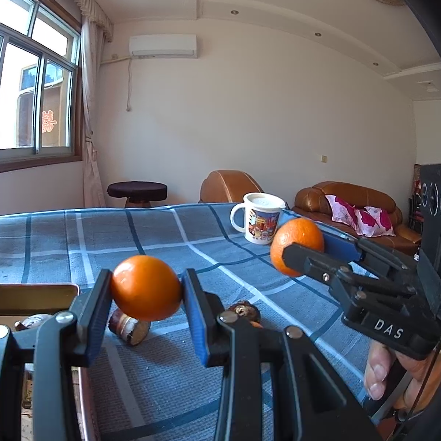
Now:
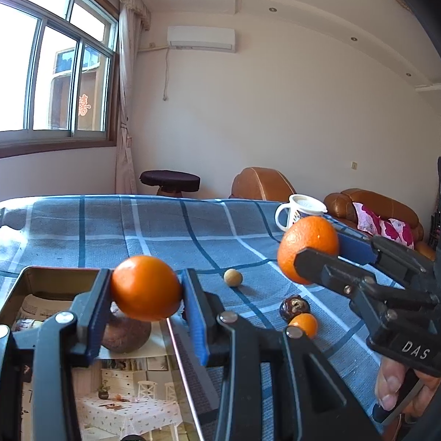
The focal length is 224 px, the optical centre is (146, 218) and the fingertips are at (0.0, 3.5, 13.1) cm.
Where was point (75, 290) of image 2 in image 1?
[16, 306]
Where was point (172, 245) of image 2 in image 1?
[115, 256]
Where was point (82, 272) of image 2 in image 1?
[22, 287]
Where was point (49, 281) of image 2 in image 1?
out of view
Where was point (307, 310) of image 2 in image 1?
[256, 317]
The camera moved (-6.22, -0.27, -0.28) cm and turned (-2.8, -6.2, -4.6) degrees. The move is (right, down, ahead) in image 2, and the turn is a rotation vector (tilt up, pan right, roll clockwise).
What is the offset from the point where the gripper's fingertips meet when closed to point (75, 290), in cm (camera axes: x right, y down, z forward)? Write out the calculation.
Match in image 1: (16, 306)
Lens distortion: too large to triangulate
Depth ~ 24.1 cm
Right of the camera ~ -8.3 cm
Down from the camera ~ 8.3 cm
From the fingertips = (right, down, depth) - fingertips = (-8.3, 8.3, 24.1) - (0.0, 3.5, 13.1) = (-8.3, 4.8, 11.0) cm
If I closed now, would that point be between the fingertips? no
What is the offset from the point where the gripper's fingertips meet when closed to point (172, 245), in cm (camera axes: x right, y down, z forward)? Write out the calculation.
Match in image 1: (115, 256)
Lens distortion: small
Corrected for the turn = (115, 256) rotated by (2.8, 6.2, 4.6) degrees = (137, 243)
Disparity in x = 137 - 172 = -35 px
Pixels from centre = 137 - 146 = -9 px
Depth = (focal length * move right - pixels from centre * move ahead) / disparity = (224 * (-6.22) - (-9) * (-0.28)) / (-35) = (-1393.28 - 2.52) / (-35) = -1395.8 / (-35) = 39.9 cm
Right of the camera = (x - centre x) * depth / focal length = (172 - 146) * 39.9 / 224 = 4.6 cm
Down from the camera = (y - centre y) * depth / focal length = (245 - 218) * 39.9 / 224 = 4.8 cm
From the fingertips = (right, down, depth) - fingertips = (4.6, 4.8, 39.9) - (0.0, 3.5, 13.1) = (4.6, 1.3, 26.8) cm
If I closed now, would that point be between the fingertips? no
